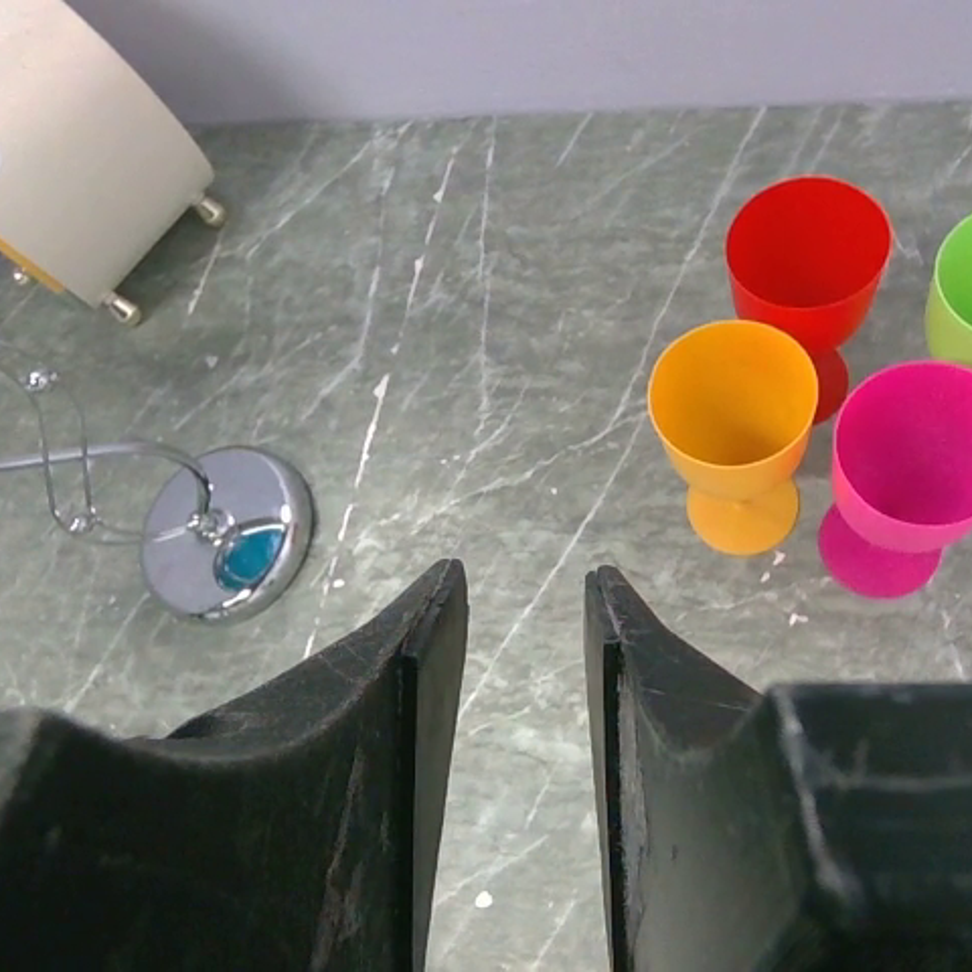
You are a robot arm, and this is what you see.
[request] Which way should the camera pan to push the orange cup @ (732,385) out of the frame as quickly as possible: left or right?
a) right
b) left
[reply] b) left
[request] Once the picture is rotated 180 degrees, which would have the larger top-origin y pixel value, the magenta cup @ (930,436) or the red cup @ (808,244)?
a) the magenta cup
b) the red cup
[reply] b) the red cup
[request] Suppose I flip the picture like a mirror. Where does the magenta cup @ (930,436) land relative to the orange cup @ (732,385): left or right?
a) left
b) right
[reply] a) left
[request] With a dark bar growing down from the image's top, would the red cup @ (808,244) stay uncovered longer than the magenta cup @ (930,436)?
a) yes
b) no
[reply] b) no
